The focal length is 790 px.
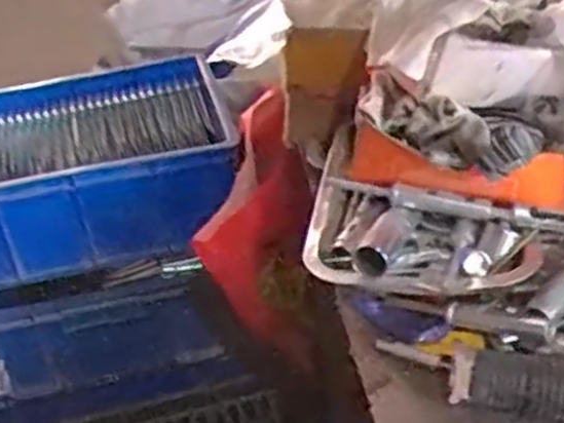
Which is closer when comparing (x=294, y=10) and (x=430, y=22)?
(x=430, y=22)

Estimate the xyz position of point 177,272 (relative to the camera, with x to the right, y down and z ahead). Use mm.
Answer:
(-134, 78, 1003)

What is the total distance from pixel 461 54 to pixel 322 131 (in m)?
0.250

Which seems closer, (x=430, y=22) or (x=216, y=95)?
(x=430, y=22)

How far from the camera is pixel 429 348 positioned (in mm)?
616

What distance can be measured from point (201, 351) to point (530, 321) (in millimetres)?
547

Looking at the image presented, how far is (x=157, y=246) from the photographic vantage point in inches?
38.99

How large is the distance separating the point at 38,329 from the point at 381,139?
554 millimetres

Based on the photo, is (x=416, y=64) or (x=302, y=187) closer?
(x=416, y=64)

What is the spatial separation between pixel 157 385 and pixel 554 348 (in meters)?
0.607

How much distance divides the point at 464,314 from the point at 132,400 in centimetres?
57.9

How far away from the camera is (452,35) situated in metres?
0.597

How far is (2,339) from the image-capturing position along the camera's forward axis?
1.003 m

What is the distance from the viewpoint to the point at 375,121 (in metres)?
0.647

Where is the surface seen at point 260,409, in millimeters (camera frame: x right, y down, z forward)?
(-29, 265, 1059)

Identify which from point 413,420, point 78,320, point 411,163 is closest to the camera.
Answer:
point 413,420

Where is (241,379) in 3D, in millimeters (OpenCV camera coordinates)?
(-53, 224, 1052)

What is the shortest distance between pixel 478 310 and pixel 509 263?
0.045 metres

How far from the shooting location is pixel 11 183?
0.930m

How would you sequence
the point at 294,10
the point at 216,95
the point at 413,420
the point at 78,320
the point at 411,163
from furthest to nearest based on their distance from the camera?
the point at 216,95
the point at 78,320
the point at 294,10
the point at 411,163
the point at 413,420

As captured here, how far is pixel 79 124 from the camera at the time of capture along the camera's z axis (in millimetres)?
1147

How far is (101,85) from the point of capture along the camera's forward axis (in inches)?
46.43

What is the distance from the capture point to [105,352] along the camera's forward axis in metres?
1.019
